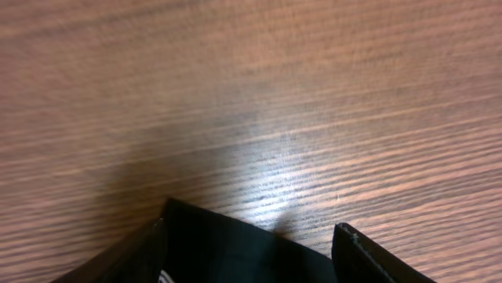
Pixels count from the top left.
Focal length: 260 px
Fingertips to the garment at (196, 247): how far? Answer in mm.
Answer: 45 mm
